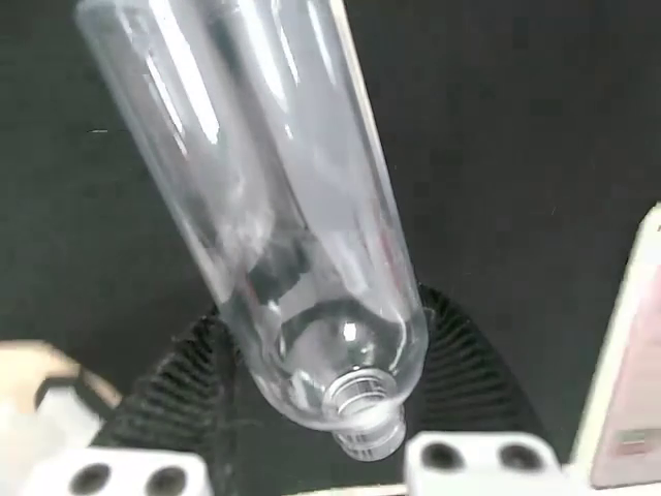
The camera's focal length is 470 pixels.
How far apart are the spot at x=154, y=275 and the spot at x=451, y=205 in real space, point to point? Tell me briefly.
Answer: Around 4.7 inches.
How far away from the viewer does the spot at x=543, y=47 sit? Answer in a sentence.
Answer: The depth is 6.8 inches.
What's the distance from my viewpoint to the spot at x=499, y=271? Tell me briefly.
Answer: 7.9 inches.
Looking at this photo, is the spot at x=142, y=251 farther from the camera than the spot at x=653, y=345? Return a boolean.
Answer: False
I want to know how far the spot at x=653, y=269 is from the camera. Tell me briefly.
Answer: Depth: 8.1 inches.
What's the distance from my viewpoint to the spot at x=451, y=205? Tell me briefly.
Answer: 7.4 inches from the camera.
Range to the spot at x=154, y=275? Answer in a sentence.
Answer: I'd estimate 7.0 inches.
